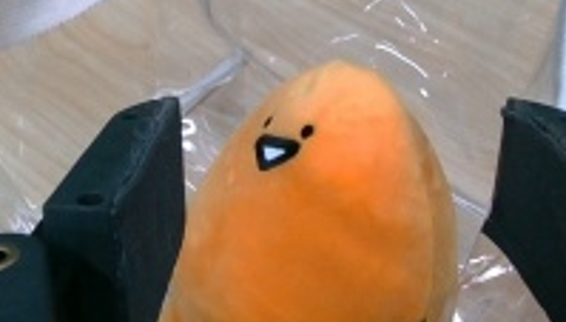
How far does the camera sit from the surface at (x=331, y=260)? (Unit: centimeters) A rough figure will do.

approximately 21 centimeters

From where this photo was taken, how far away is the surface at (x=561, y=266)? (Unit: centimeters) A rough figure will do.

approximately 9 centimeters

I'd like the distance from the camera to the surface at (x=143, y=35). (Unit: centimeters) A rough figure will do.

approximately 43 centimeters

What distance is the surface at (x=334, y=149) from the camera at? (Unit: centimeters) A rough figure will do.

approximately 22 centimeters

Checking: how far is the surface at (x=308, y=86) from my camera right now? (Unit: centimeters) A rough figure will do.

approximately 24 centimeters

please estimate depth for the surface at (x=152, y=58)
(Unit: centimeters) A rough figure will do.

approximately 42 centimeters

